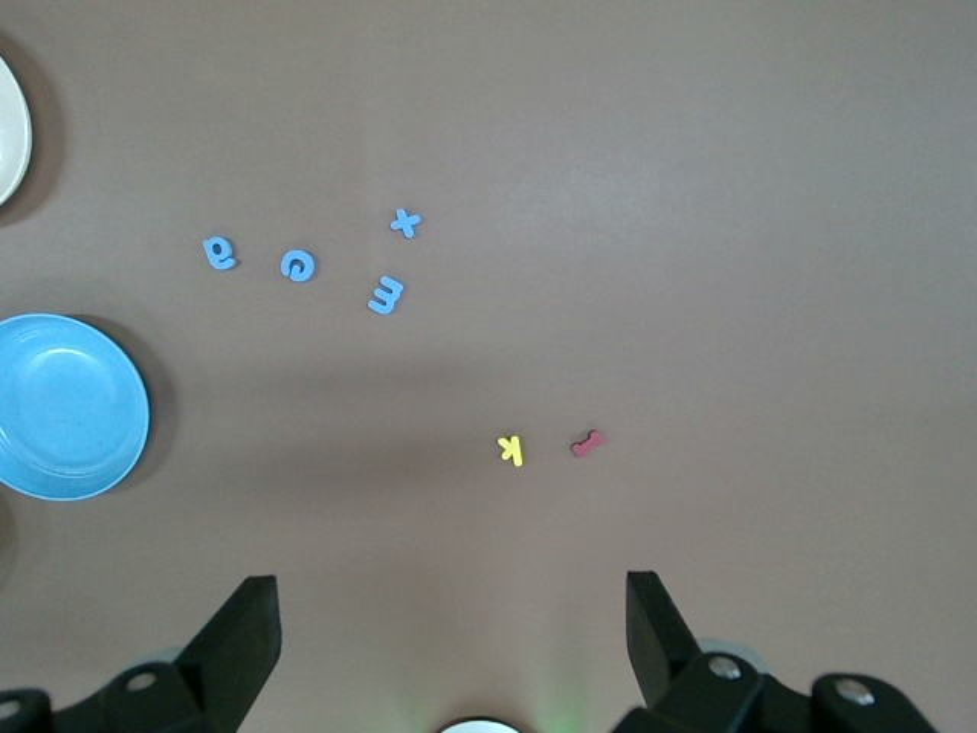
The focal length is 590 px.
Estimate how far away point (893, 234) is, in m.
0.600
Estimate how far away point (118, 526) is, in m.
0.655
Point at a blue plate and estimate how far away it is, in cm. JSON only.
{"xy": [72, 393], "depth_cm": 61.6}
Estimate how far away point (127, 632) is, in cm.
67.7
